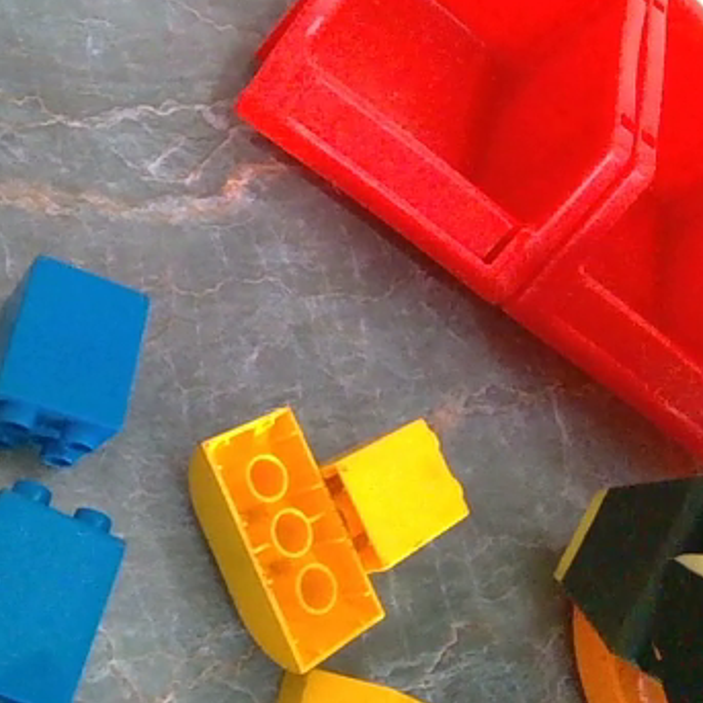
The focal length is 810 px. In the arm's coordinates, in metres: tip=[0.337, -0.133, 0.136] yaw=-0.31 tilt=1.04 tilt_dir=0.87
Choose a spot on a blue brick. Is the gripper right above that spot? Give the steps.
Blue brick: pixel (15, 609)
Spot straight below the gripper: (17, 649)
Error right in the image ≈ -0.001 m
Error up in the image ≈ 0.008 m
Image right, in the arm's axes = (cos(yaw), sin(yaw)) = (cos(-0.31), sin(-0.31)) = (0.952, -0.305)
Image up, in the arm's axes = (-sin(yaw), cos(yaw)) = (0.305, 0.952)
Move = error right · image right + error up · image up = -0.001 · (0.952, -0.305) + 0.008 · (0.305, 0.952) = (0.001, 0.008) m
Goal = tip + move = (0.337, -0.133) + (0.001, 0.008) = (0.338, -0.125) m
Distance to move = √(0.001² + 0.008²) = 0.008 m
Lined up (within 0.02 m)? 0.008 < 0.02, so yes
